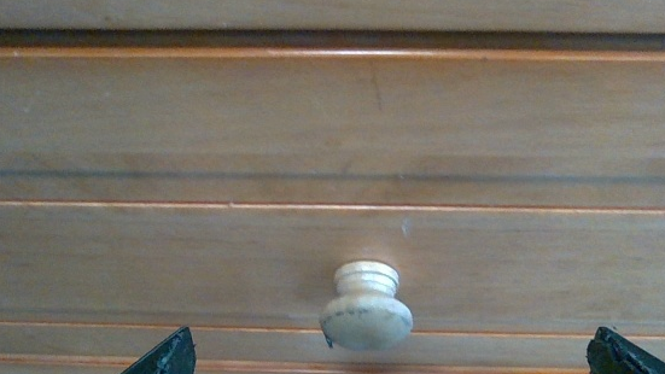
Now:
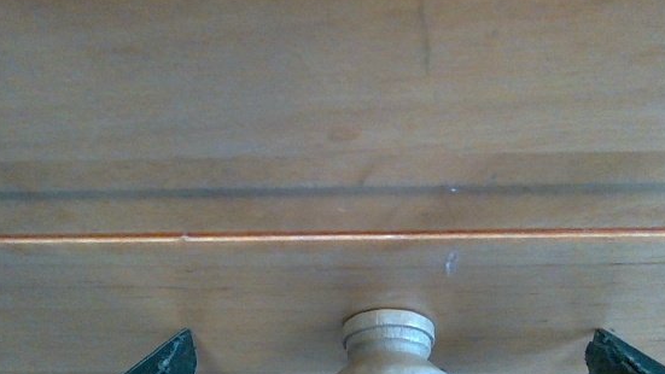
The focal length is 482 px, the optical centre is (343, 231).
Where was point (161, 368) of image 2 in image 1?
on the gripper
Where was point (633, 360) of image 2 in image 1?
on the gripper
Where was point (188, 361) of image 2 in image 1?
on the gripper
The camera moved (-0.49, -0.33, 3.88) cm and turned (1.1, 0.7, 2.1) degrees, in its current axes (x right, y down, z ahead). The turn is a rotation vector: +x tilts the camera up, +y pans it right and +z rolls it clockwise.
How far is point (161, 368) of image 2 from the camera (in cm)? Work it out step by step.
Match in image 1: it moves with the camera, so can't triangulate
Estimated depth ≈ 8.2 cm
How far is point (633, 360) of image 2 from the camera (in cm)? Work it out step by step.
Match in image 1: it moves with the camera, so can't triangulate
Estimated depth ≈ 8.3 cm
